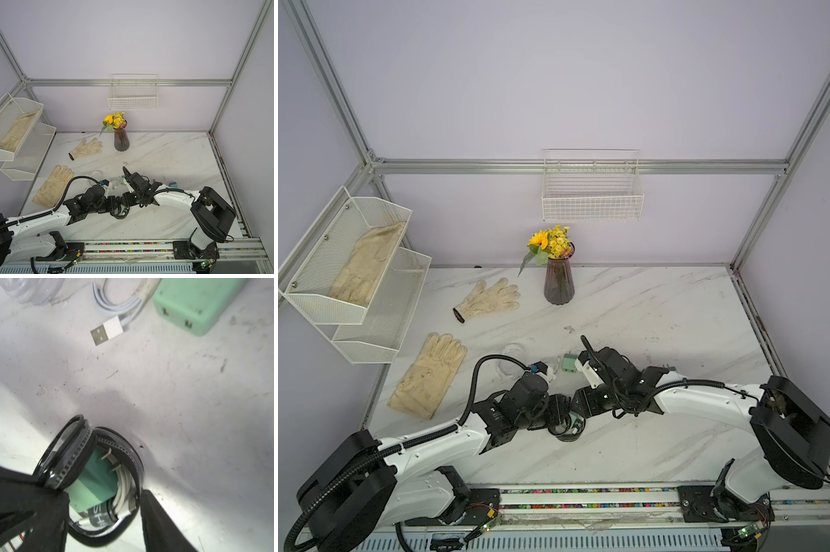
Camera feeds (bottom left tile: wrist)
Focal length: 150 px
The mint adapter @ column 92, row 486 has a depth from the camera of 10.9 cm.
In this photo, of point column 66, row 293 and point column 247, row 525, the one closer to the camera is point column 247, row 525.
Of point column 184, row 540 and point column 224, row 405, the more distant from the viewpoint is point column 224, row 405.
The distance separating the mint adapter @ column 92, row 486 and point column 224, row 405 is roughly 10.6 cm.
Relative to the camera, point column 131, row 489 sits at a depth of 12.2 cm.
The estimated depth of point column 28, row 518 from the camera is 8.0 cm.
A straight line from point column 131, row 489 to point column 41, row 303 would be 20.7 cm long.
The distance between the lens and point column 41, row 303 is 15.7 cm.
